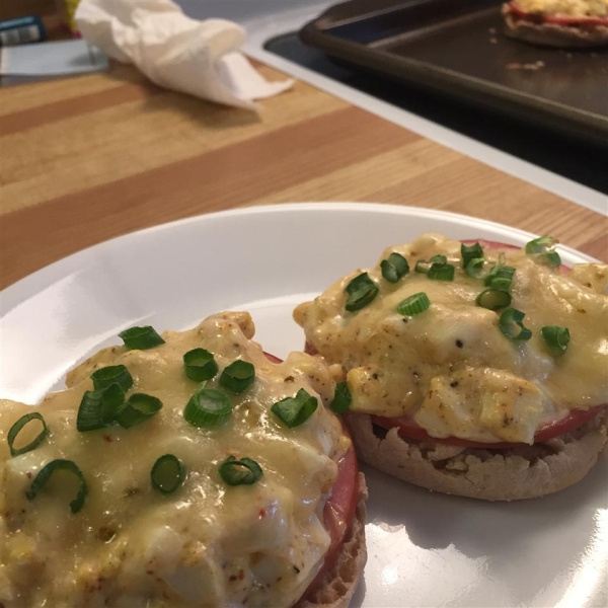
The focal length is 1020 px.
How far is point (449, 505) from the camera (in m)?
0.302
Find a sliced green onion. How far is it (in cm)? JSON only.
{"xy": [49, 474], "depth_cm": 25.0}
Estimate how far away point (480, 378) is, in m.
0.282
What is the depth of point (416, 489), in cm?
30.6
